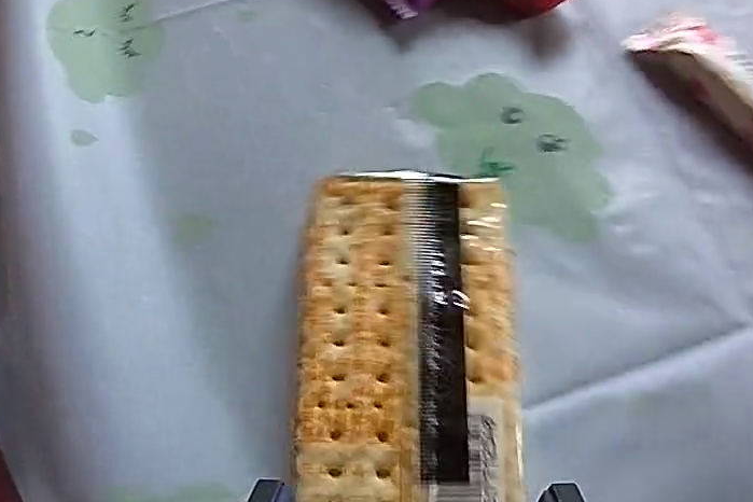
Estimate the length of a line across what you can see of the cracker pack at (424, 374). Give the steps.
Actual span ≈ 4.4 cm
Edges: (295, 374), (518, 374)
Span in the image = 518 - 295 = 223 px
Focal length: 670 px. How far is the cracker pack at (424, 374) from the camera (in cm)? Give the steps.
Distance from the camera = focal length * actual span / span in the image = 670 * 4.4 / 223 = 13.2 cm
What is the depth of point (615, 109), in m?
0.183
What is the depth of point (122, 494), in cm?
13.6
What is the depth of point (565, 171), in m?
0.173
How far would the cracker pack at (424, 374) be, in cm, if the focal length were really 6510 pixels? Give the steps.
Distance from the camera = focal length * actual span / span in the image = 6510 * 4.4 / 223 = 128.4 cm
